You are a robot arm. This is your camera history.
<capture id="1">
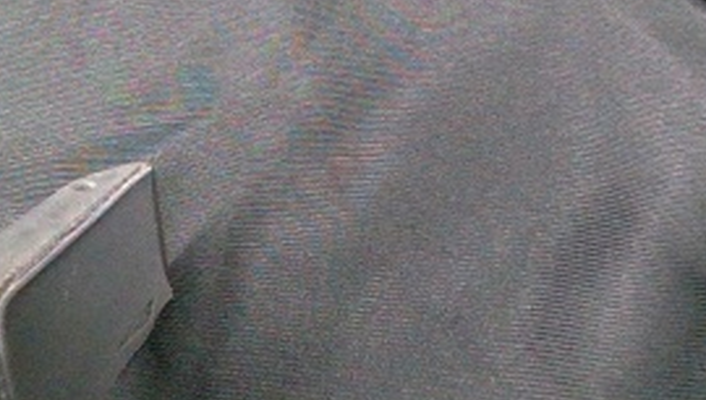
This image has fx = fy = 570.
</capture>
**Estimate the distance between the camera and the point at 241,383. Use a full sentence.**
The range from the camera to the point at 241,383 is 0.092 metres.

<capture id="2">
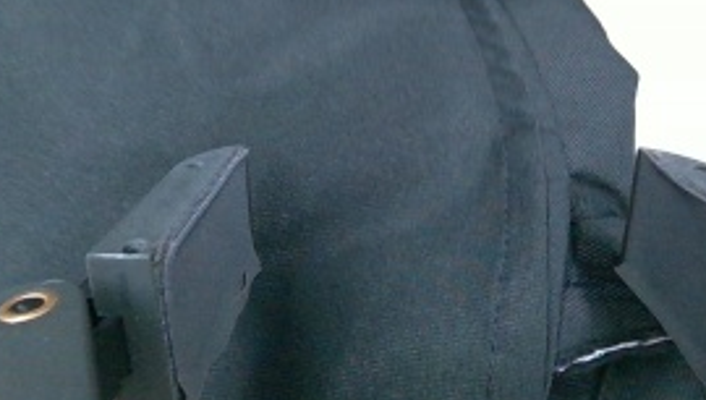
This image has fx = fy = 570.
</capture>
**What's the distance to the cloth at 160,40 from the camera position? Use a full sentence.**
From the lens, the cloth at 160,40 is about 0.143 metres away.

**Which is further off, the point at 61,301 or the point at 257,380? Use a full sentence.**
Of the point at 61,301 and the point at 257,380, the more distant from the viewpoint is the point at 257,380.

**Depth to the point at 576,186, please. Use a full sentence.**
From the lens, the point at 576,186 is about 0.126 metres away.

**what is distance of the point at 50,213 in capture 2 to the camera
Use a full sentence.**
In camera coordinates, the point at 50,213 in capture 2 has a depth of 0.123 metres.

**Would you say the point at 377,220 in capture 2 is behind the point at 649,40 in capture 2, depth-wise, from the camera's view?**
No.

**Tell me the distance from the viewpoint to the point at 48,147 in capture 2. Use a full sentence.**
From where the picture was taken, the point at 48,147 in capture 2 is about 0.129 metres away.

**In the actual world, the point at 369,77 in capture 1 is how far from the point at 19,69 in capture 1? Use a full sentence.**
The vector from the point at 369,77 in capture 1 to the point at 19,69 in capture 1 has a length of 0.070 metres.

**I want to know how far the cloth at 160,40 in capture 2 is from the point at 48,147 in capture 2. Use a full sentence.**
Between the cloth at 160,40 in capture 2 and the point at 48,147 in capture 2, the distance is 0.037 metres.

